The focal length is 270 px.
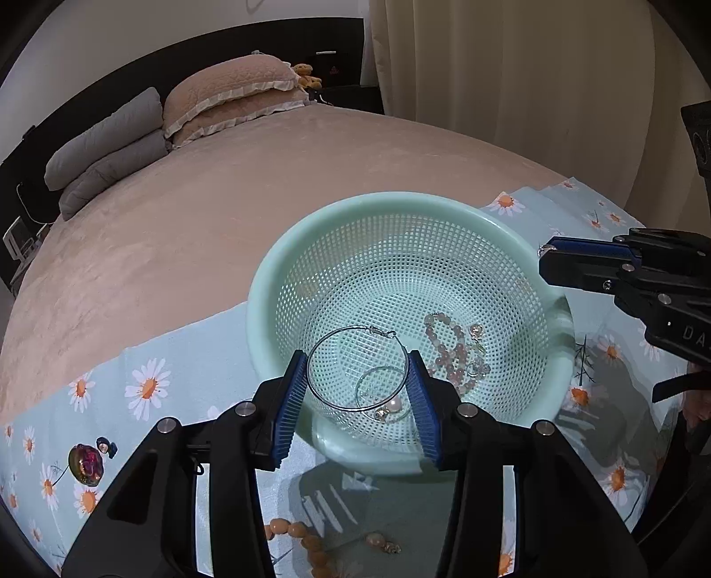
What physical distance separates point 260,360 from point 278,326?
0.04 meters

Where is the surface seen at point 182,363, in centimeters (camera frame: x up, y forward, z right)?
(-6.6, 20.2, -15.2)

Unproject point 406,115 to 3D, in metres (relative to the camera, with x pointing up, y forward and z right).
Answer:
(0.998, 1.331, 0.301)

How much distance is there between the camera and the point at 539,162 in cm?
84.1

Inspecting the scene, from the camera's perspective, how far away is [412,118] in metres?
1.32

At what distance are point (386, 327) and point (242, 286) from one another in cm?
15.4

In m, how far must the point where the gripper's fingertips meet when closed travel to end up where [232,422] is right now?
0.07

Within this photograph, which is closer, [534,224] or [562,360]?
[562,360]

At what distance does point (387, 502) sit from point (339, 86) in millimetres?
1881

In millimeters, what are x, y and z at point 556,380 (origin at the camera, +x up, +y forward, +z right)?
(-51, 116, 112)

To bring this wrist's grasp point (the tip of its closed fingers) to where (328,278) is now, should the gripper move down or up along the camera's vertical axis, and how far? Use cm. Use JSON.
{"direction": "up", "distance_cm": 4.4}

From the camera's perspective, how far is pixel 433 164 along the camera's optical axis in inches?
17.99

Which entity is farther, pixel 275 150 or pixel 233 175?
pixel 275 150

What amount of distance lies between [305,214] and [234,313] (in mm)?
173

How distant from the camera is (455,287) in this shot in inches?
9.78

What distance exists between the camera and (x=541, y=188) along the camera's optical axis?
0.42 meters

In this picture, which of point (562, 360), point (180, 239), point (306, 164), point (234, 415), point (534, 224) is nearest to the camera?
point (234, 415)

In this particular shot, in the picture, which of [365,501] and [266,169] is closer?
[365,501]

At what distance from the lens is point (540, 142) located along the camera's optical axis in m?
0.79

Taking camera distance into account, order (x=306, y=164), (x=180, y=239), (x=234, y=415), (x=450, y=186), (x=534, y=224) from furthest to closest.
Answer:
(x=306, y=164), (x=450, y=186), (x=180, y=239), (x=534, y=224), (x=234, y=415)

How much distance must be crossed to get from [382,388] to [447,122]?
1430 mm

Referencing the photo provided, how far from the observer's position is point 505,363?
0.623 feet

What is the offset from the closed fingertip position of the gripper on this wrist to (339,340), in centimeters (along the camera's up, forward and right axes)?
(-0.7, 9.0, -1.2)

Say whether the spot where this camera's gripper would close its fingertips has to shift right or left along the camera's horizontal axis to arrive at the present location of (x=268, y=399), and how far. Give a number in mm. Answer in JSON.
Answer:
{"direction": "left", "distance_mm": 29}

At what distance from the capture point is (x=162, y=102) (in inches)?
34.49

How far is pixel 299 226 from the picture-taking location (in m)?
0.20

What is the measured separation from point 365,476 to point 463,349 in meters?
0.12
